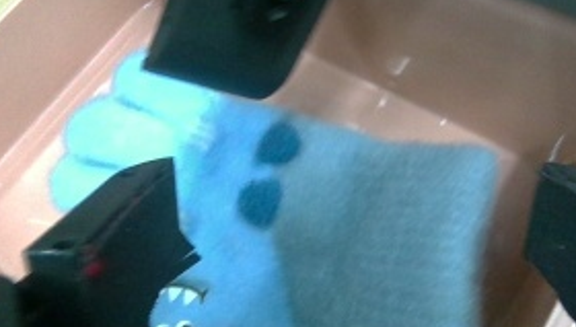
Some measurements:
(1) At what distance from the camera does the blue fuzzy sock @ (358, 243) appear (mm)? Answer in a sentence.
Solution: From the viewpoint of this photo, the blue fuzzy sock @ (358, 243) is 110 mm away.
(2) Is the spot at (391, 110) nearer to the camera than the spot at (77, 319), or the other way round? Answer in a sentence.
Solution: In the comparison between the spot at (77, 319) and the spot at (391, 110), the closer to the camera is the spot at (77, 319).
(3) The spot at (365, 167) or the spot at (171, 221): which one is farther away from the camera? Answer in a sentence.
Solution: Comparing the spot at (365, 167) with the spot at (171, 221), the object at greater depth is the spot at (365, 167).
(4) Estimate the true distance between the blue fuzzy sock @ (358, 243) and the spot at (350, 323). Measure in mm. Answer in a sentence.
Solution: In the real scene, the blue fuzzy sock @ (358, 243) and the spot at (350, 323) are separated by 19 mm, point to point.
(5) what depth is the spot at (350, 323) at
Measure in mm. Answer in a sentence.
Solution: The estimated depth of the spot at (350, 323) from the camera is 107 mm.
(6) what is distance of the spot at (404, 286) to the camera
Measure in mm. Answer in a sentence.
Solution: From the look of it, the spot at (404, 286) is 102 mm from the camera.
